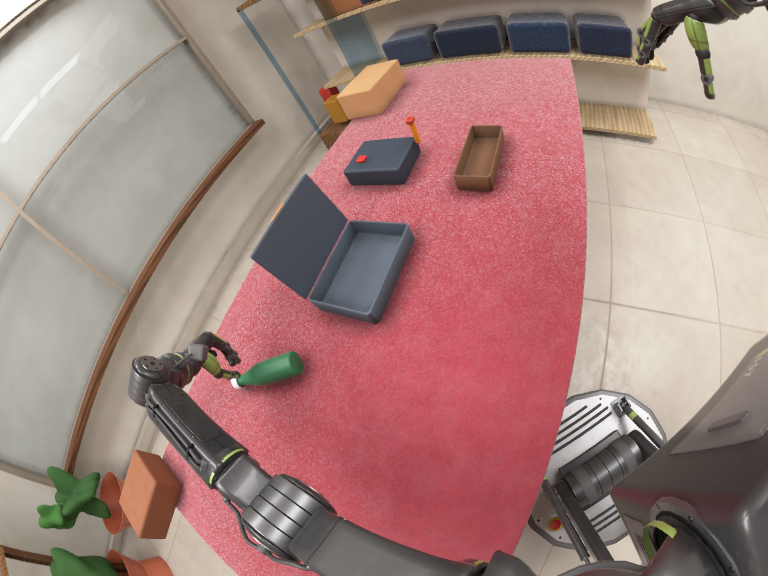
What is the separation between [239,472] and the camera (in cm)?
29.5

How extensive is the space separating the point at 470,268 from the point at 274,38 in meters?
2.876

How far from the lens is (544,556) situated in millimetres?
741

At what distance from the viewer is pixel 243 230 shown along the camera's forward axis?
2304 mm

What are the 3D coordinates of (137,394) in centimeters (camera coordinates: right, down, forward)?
(-35.8, 15.5, 34.3)

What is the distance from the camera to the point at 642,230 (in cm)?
119.8

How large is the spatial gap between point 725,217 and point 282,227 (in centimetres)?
215.7

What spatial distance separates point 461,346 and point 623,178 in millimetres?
1673

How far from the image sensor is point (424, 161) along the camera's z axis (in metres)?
0.827

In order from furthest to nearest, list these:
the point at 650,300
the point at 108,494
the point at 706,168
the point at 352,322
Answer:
the point at 108,494
the point at 706,168
the point at 650,300
the point at 352,322

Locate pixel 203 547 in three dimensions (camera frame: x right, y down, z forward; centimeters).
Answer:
(-103.8, 149.3, 116.7)

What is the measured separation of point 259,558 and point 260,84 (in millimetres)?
2929

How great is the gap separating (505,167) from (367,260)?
413 millimetres

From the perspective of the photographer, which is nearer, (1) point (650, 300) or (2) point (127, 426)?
(1) point (650, 300)

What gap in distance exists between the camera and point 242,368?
694 millimetres

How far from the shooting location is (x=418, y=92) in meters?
1.083

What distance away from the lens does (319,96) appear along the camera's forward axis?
8.970 ft

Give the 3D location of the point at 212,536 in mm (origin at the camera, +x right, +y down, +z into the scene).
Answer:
(-388, 563, 483)

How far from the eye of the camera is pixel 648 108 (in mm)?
1544

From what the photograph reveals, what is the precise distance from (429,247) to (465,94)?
69.9 centimetres

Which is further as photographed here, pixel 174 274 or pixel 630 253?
pixel 174 274

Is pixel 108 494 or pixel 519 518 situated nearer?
pixel 519 518

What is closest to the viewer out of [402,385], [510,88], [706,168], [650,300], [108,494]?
[402,385]
